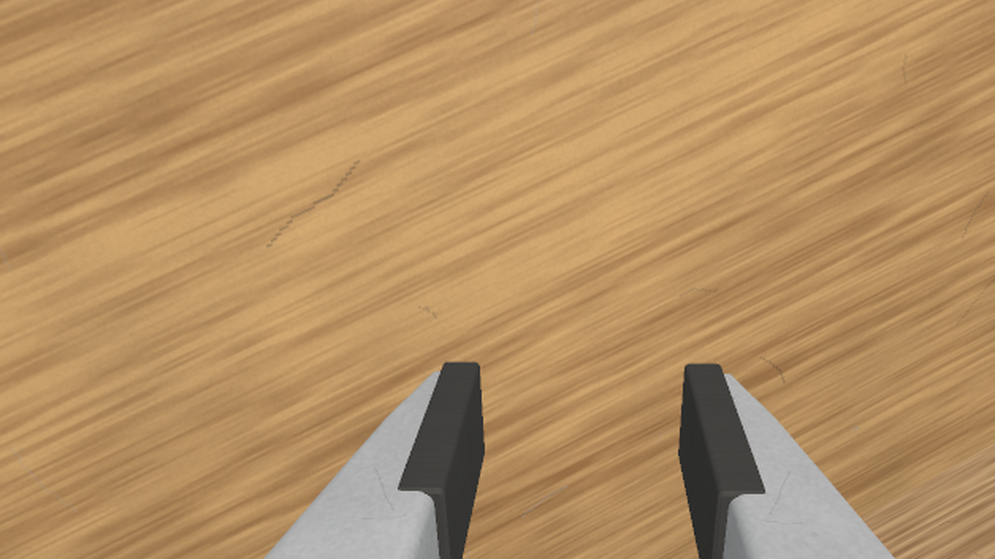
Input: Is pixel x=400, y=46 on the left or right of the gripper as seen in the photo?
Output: left
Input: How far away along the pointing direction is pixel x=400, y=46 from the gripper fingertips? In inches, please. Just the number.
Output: 1.1
